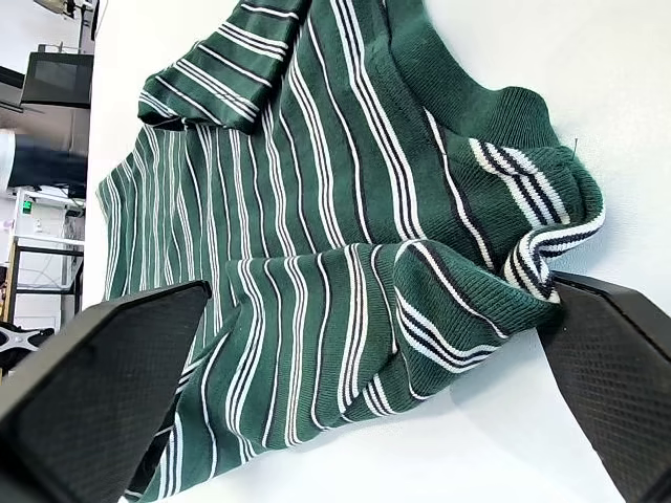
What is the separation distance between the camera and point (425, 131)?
123 mm

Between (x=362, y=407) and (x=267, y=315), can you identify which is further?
(x=267, y=315)

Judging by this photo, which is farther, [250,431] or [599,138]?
[250,431]

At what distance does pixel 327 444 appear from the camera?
0.539 feet

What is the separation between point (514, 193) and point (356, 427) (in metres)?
0.122

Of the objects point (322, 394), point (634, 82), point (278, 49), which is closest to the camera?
point (634, 82)

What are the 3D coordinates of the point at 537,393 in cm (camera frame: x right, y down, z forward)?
(6.4, 4.2, 10.7)

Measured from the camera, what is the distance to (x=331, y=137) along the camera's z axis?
6.24 inches

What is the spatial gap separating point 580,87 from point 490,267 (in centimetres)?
6.5

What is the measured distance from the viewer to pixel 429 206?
11.7cm

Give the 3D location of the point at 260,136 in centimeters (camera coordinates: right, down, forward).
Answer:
(-5.7, -8.7, 20.9)

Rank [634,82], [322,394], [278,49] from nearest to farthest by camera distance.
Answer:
1. [634,82]
2. [322,394]
3. [278,49]

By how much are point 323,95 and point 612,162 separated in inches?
5.03

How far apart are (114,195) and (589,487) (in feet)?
1.791

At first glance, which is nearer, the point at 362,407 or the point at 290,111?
the point at 362,407

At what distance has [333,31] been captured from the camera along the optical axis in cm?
15.9

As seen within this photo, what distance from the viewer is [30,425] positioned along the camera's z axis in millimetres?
44

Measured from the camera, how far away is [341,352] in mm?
134

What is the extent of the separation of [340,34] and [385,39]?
1.26 inches

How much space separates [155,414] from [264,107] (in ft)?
0.638

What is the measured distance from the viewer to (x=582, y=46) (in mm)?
102

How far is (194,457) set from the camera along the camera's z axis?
16.8cm

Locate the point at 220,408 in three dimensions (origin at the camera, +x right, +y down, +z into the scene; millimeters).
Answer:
(-68, 75, 171)
